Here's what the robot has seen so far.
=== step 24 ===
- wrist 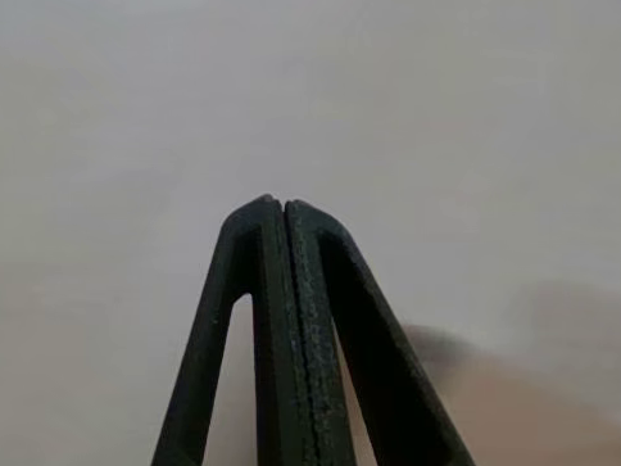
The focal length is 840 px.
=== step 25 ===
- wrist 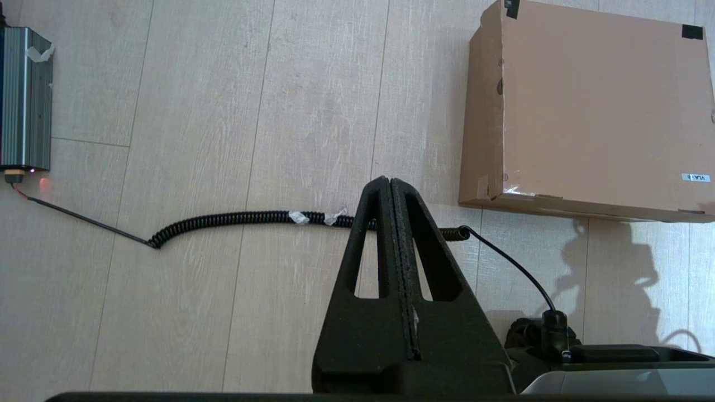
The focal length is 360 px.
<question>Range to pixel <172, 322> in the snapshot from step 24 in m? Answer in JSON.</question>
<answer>{"result_m": 0.566}</answer>
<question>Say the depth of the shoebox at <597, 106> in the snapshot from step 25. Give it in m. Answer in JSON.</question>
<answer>{"result_m": 0.529}</answer>
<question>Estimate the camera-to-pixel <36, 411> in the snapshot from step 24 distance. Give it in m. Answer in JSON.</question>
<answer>{"result_m": 0.538}</answer>
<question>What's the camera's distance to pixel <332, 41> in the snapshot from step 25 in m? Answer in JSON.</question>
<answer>{"result_m": 0.637}</answer>
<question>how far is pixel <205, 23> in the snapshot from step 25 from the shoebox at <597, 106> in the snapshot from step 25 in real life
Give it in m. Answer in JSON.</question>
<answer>{"result_m": 0.636}</answer>
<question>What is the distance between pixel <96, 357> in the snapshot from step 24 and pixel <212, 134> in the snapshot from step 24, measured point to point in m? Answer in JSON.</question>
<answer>{"result_m": 0.170}</answer>
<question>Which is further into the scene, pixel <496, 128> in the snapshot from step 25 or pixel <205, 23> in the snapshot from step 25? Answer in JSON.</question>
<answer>{"result": "pixel <205, 23> in the snapshot from step 25"}</answer>
